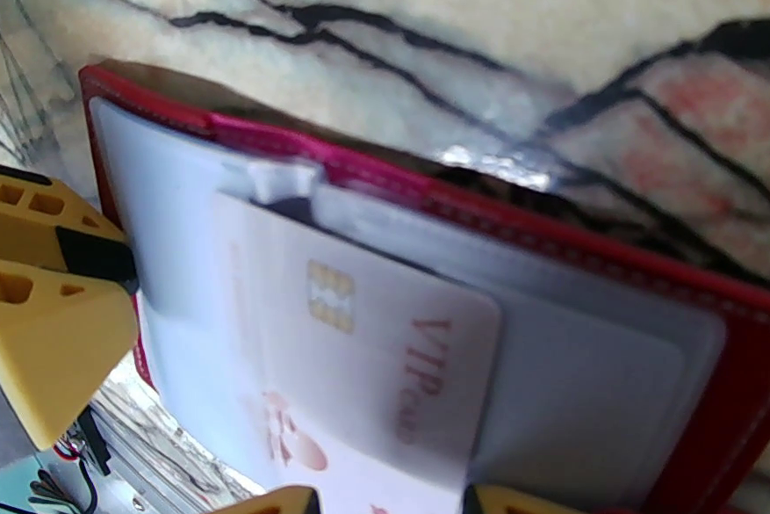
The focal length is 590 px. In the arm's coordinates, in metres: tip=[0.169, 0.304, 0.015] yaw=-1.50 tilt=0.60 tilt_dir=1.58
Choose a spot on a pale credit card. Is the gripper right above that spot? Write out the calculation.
Pale credit card: pixel (380, 350)
Spot straight below the gripper: (423, 450)
Gap right in the picture ≈ -0.009 m
Gap up in the picture ≈ 0.019 m
Picture right, in the arm's axes = (cos(yaw), sin(yaw)) = (cos(-1.50), sin(-1.50)) = (0.071, -0.997)
Picture up, in the arm's axes = (-sin(yaw), cos(yaw)) = (0.997, 0.071)
Move = gap right × picture right + gap up × picture up = -0.009 × (0.071, -0.997) + 0.019 × (0.997, 0.071) = (0.018, 0.010) m
Goal = tip + move = (0.169, 0.304) + (0.018, 0.010) = (0.187, 0.314) m
Length of the move = √(0.018² + 0.010²) = 0.021 m
Lined up (within 0.02 m)? 0.021 ≥ 0.02, so no
